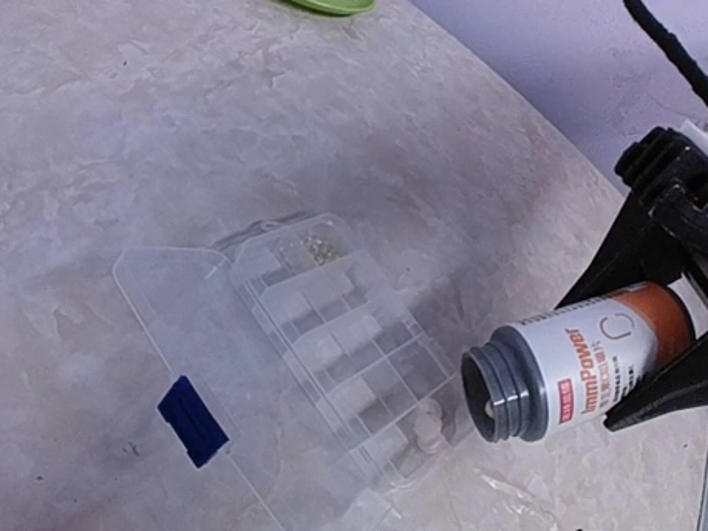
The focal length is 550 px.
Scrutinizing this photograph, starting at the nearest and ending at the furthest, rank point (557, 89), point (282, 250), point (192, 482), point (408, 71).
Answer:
point (192, 482) < point (282, 250) < point (408, 71) < point (557, 89)

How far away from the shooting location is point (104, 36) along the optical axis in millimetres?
306

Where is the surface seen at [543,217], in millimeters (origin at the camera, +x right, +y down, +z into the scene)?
(154, -40, 428)

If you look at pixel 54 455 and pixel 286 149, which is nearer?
pixel 54 455

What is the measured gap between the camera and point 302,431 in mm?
217

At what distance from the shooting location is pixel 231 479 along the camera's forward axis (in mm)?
190

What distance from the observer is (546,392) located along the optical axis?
199 mm

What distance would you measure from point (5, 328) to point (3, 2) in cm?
24.9

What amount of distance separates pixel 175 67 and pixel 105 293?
0.577 feet

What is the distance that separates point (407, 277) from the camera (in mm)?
303

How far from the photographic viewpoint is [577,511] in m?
0.262

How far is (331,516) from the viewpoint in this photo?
0.657ft

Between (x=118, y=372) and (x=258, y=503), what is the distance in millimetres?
74

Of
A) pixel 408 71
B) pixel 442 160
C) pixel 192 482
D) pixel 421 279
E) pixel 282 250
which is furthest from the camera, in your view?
pixel 408 71

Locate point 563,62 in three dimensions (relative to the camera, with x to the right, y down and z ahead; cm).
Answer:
(25.7, -25.1, 60.9)

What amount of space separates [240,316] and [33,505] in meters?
0.119

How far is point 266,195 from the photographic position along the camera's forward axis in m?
0.289

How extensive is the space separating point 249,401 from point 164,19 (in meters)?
0.281

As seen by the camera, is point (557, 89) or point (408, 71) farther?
point (557, 89)

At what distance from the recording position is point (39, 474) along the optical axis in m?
0.156

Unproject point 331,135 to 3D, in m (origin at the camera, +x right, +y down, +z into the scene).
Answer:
(-0.014, -0.085, 0.350)

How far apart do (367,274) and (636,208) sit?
0.140 meters

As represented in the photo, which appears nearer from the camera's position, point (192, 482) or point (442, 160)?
point (192, 482)
